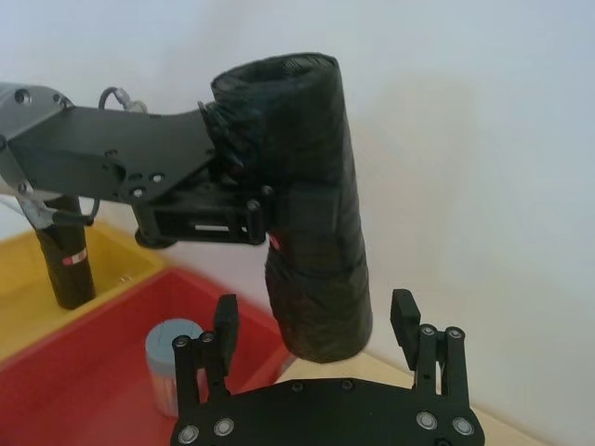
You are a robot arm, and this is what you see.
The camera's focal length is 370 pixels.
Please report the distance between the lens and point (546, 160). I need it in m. Roughly 0.209 m.
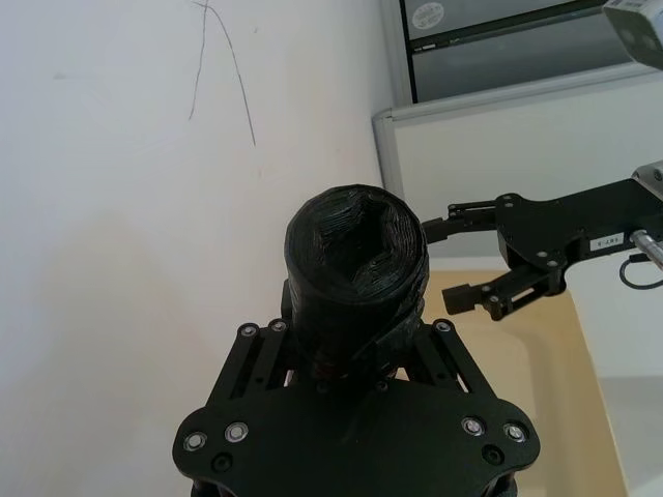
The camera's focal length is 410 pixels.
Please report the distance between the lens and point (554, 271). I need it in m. Roughly 0.233 m.
